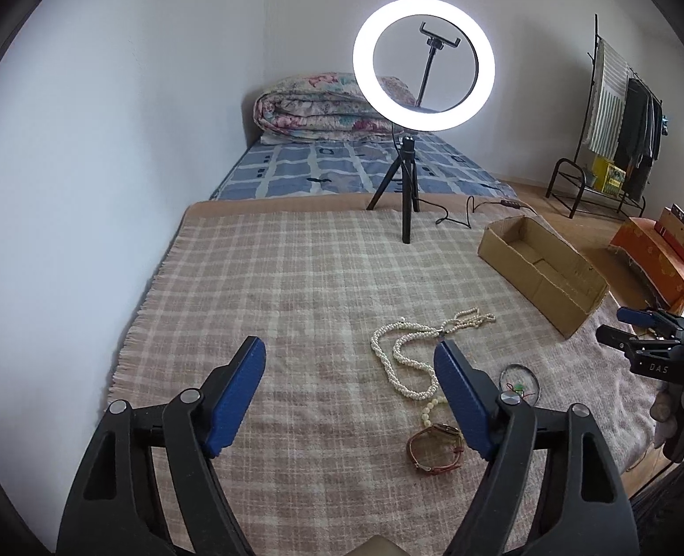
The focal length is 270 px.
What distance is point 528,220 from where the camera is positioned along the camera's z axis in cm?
49.8

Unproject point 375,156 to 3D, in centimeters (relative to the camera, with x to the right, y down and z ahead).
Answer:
(12.8, -46.5, 96.8)

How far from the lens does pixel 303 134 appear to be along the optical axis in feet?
3.528

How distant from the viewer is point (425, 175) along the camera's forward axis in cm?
84.8

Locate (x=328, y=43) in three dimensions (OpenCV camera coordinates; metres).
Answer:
(-0.084, -1.322, 1.115)

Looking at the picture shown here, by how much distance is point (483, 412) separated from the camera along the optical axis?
0.219 ft

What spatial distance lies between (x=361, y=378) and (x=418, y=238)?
322 mm

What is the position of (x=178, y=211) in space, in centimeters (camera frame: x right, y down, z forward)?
(-37.3, -14.8, 52.8)

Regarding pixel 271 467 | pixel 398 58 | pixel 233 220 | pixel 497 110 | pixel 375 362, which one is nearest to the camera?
pixel 271 467

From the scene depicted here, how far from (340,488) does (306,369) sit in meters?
0.147

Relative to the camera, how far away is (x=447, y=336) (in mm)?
349

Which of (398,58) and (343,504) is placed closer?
(343,504)

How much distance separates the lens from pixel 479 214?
61.7 centimetres

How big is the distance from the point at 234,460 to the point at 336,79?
1.264 metres

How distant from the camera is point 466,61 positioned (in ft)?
3.901

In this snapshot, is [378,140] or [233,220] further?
[378,140]

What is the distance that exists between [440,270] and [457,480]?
338 millimetres

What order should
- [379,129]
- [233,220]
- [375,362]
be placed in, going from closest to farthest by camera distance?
[375,362] < [233,220] < [379,129]

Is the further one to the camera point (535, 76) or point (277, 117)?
point (535, 76)

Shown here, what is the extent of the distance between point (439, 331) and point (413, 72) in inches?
64.79

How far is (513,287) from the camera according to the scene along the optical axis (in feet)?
1.377

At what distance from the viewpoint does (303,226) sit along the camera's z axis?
0.539m

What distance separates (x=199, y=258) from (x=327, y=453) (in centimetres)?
39.5
